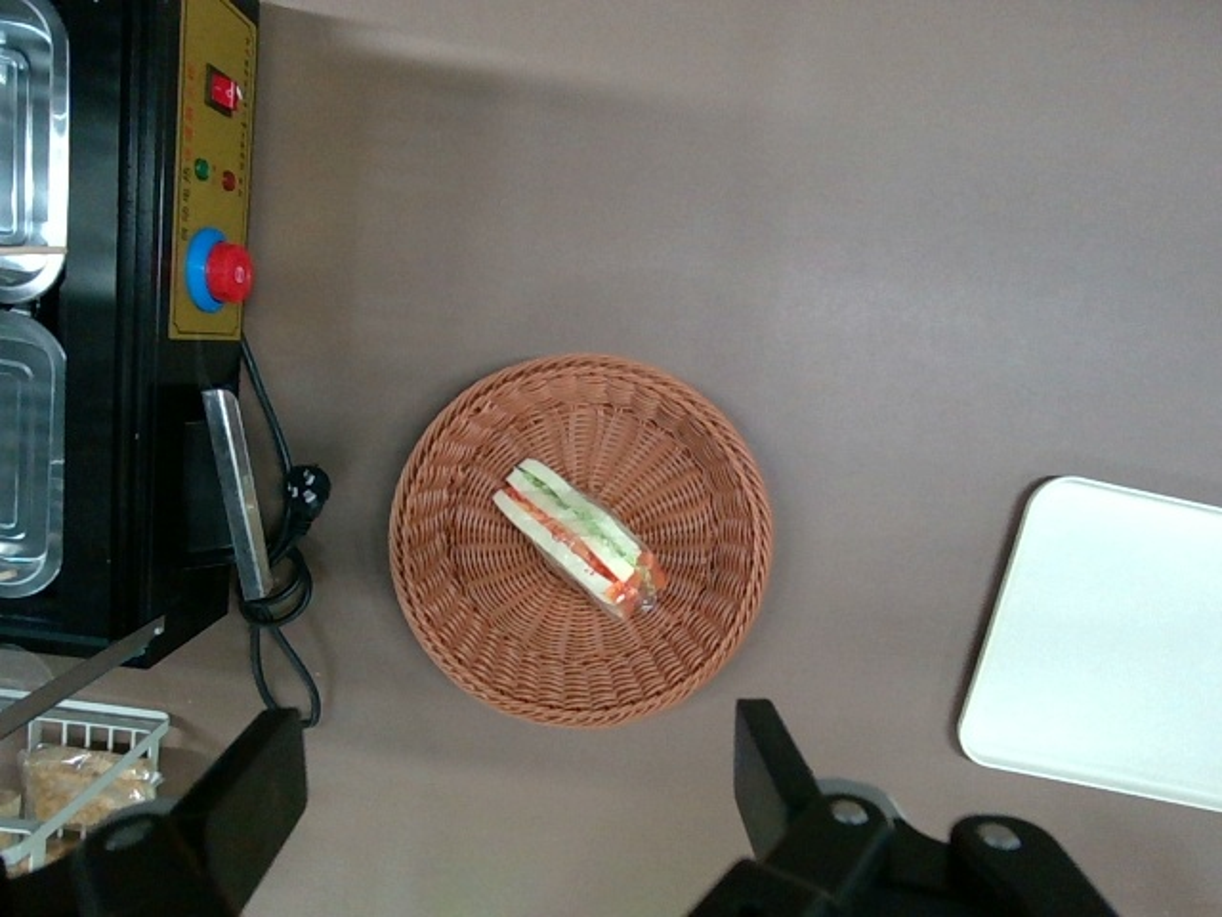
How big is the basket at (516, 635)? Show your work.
Physical size: about 29.3 cm
Opposite edges: (390, 541), (772, 541)
Size in pixels = 772 - 390 = 382 px
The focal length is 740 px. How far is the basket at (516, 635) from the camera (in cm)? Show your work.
Distance = focal length * physical size / size in pixels = 740 * 29.3 / 382 = 56.8 cm
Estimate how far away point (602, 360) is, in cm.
54.5
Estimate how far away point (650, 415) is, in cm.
58.5
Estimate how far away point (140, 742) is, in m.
0.604
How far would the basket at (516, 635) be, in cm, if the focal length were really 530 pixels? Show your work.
Distance = focal length * physical size / size in pixels = 530 * 29.3 / 382 = 40.7 cm
